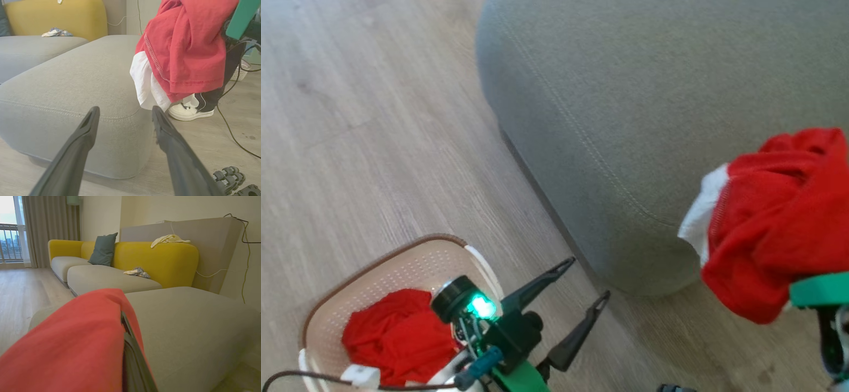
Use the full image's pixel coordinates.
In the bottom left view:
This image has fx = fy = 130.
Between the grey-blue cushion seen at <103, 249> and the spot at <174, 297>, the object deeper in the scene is the grey-blue cushion seen at <103, 249>.
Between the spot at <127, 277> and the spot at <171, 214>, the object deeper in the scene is the spot at <171, 214>.
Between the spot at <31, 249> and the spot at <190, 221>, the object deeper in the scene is the spot at <31, 249>.
